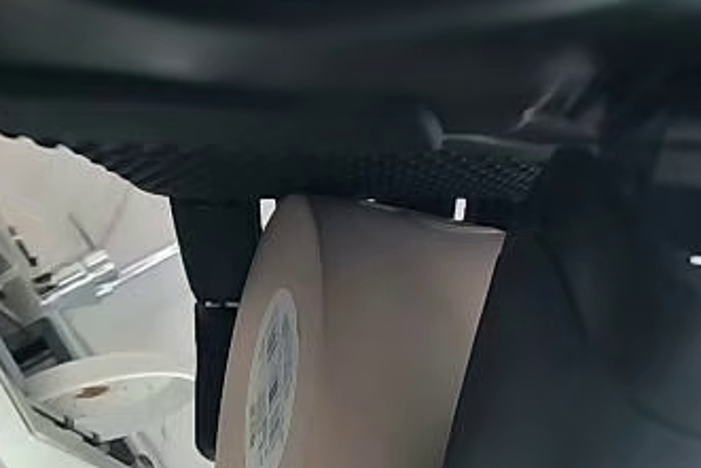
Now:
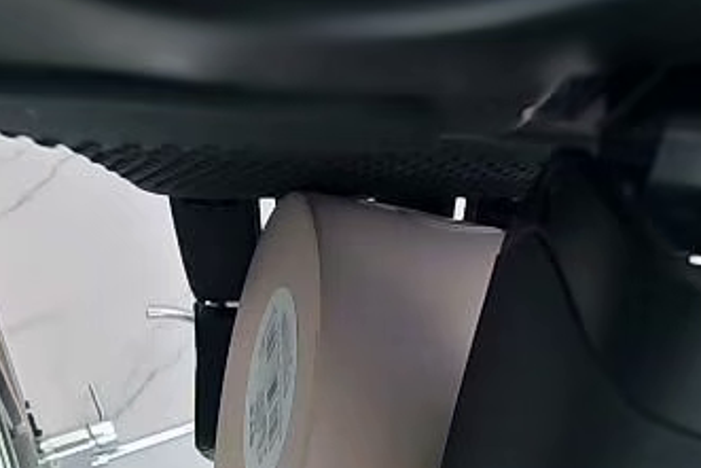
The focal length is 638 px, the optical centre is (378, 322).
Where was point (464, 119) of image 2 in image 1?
on the gripper
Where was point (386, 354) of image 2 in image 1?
moved
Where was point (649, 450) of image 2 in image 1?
on the gripper
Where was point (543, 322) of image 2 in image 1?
on the gripper
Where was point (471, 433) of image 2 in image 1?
on the gripper
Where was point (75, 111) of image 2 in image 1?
on the gripper
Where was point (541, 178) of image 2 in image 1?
on the gripper
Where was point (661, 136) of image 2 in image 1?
on the gripper
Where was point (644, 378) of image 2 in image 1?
on the gripper
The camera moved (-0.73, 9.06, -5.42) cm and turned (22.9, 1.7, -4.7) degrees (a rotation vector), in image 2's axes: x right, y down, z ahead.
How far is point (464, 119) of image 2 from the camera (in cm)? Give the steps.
Same point in image 1: it moves with the camera, so can't triangulate
Depth by eye ≈ 6.3 cm
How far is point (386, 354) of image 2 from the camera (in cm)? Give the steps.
Same point in image 1: it moved, so can't triangulate
Depth by eye ≈ 8.4 cm
